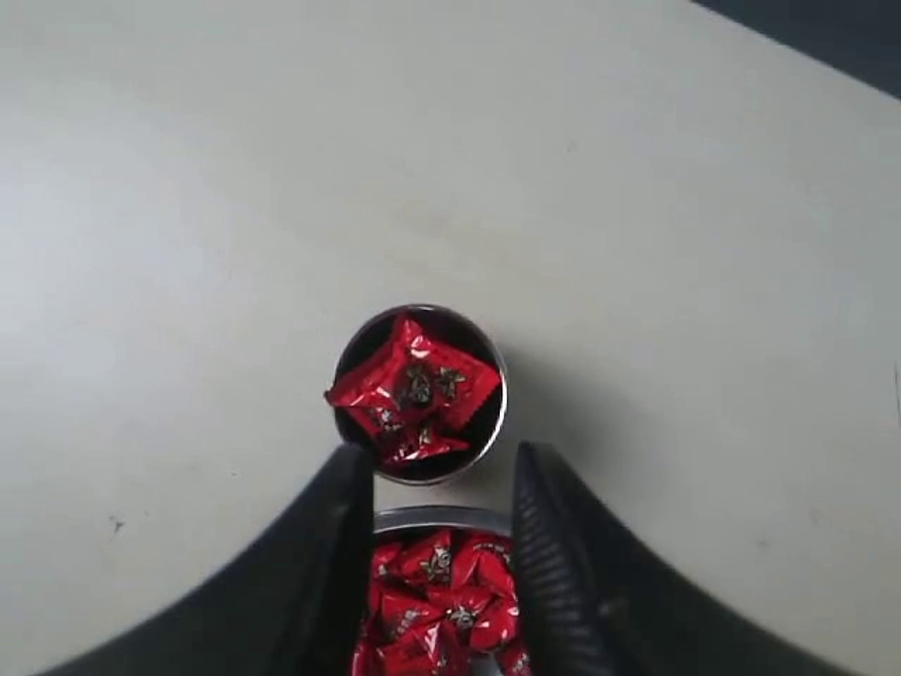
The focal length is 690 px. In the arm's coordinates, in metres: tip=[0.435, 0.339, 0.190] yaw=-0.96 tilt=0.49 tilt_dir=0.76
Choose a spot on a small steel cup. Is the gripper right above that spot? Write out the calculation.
Small steel cup: pixel (445, 324)
Going straight down, the gripper lands at: (467, 441)
Gap right in the picture ≈ -0.008 m
Gap up in the picture ≈ 0.042 m
Picture right, in the arm's axes = (cos(yaw), sin(yaw)) = (cos(-0.96), sin(-0.96)) = (0.574, -0.819)
Picture up, in the arm's axes = (-sin(yaw), cos(yaw)) = (0.819, 0.574)
Move = gap right × picture right + gap up × picture up = -0.008 × (0.574, -0.819) + 0.042 × (0.819, 0.574) = (0.030, 0.031) m
New position = tip + move = (0.435, 0.339) + (0.030, 0.031) = (0.465, 0.370) m
Distance to move = √(0.030² + 0.031²) = 0.043 m
Lined up (within 0.02 m)? 0.043 ≥ 0.02, so no
